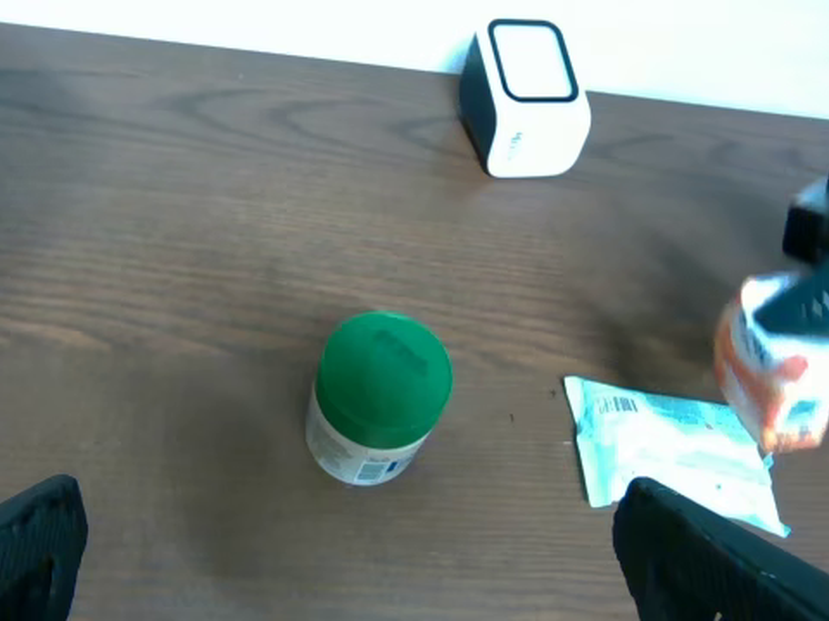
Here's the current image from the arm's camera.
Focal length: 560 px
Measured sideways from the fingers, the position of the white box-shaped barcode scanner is 0.145 meters right.
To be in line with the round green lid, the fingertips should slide 0.019 meters right.
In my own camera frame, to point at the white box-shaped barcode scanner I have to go up.
